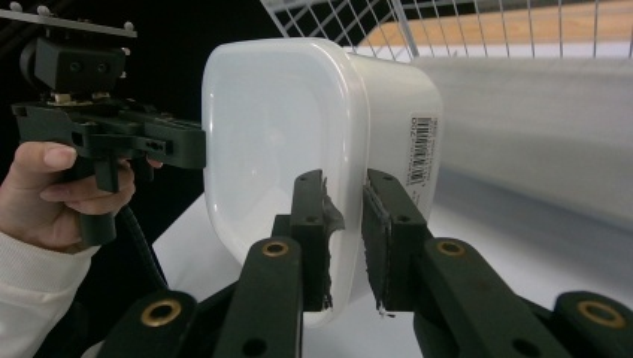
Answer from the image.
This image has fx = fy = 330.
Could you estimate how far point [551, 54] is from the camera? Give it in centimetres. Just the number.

32.4

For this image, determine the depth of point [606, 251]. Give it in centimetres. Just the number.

21.4

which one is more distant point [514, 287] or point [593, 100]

point [593, 100]

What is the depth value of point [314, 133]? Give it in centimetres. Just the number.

12.3

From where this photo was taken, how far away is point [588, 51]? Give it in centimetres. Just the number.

30.2

